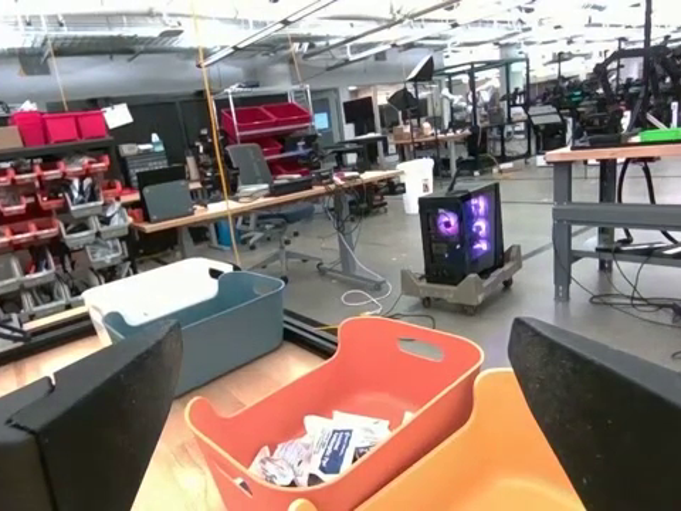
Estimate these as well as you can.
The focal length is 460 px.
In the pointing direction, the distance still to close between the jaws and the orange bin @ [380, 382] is 0.274 m.
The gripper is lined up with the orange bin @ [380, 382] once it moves 0.067 m right and 0.211 m down.
